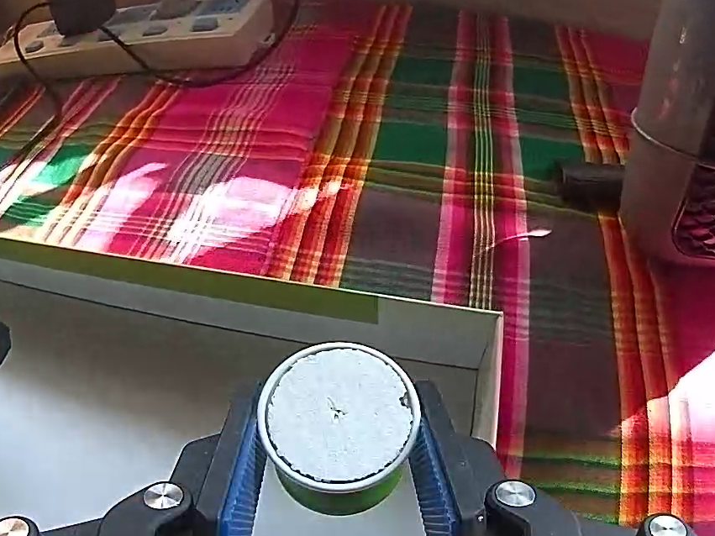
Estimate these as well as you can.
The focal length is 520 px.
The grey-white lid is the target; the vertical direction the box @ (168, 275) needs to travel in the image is down.
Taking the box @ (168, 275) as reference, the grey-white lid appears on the right side in the photo.
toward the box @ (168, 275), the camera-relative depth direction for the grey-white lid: farther
